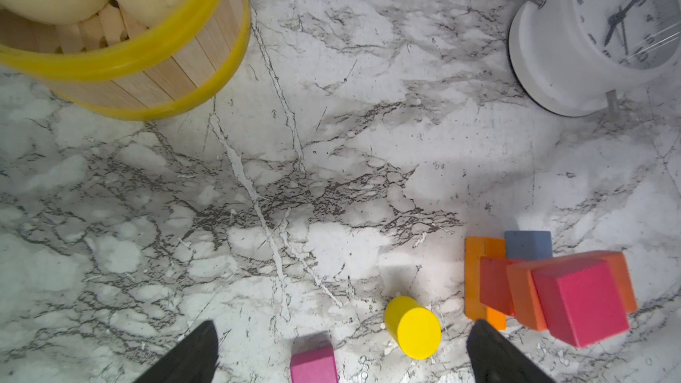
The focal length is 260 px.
Input: If the image were flipped vertically, which would be further left, the tower or the yellow cylinder seen at (414, 327)?
Options: the yellow cylinder | the tower
Output: the yellow cylinder
Input: Which way in the image would the white alarm clock need to slide to cover the magenta cube seen at (316, 377), right or left?
Options: right | left
Output: left
Input: Would a person facing the camera need to reach to their left to get the tower?
Options: no | yes
Output: yes
Input: Suppose a caption reads 'the white alarm clock appears on the right side of the yellow cylinder seen at (414, 327)'. Is the caption correct?
Options: yes | no
Output: yes
Input: After a quarter turn to the left, which edge would the yellow steamer basket seen at (123, 62) be closer to, the top or bottom?
Options: top | bottom
Output: bottom
Input: Suppose the gripper picks items starting from the bottom of the frame and working up. Which of the magenta cube seen at (316, 377) or the white alarm clock does it pick first?
Options: the white alarm clock | the magenta cube
Output: the magenta cube
